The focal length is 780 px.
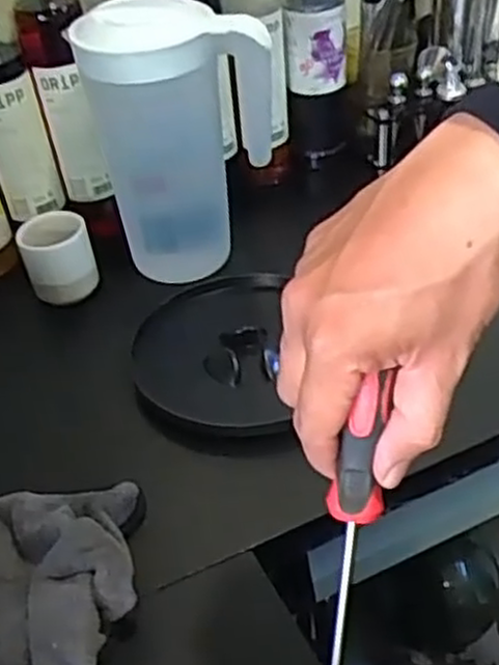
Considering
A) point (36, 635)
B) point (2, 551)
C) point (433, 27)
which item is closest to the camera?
point (36, 635)

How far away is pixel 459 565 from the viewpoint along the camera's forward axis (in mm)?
1380

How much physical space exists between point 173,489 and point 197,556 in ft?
0.226

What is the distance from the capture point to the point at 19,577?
0.535m

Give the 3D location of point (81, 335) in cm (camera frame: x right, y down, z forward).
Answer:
(-16.7, 0.5, 78.4)

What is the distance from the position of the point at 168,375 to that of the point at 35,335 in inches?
6.88

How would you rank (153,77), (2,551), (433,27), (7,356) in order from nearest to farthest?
(2,551), (153,77), (7,356), (433,27)

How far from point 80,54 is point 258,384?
30.3 cm

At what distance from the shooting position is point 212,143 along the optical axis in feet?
2.540

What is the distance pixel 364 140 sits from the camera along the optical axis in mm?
986

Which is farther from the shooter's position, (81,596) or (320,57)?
(320,57)

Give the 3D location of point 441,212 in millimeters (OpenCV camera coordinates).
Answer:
(71, -44, 297)

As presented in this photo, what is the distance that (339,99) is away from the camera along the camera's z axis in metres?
0.941

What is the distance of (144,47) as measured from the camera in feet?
2.108

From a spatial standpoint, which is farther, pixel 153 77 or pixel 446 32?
pixel 446 32

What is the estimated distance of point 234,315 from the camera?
0.748m

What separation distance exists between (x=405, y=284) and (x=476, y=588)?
123.6 centimetres

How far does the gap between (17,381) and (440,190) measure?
1.744 ft

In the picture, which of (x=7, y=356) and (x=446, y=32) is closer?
(x=7, y=356)

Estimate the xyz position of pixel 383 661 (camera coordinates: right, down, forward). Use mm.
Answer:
(251, 616, 1410)

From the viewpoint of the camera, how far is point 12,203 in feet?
2.723

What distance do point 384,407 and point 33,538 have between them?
0.998 feet

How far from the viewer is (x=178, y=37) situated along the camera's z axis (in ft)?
2.141
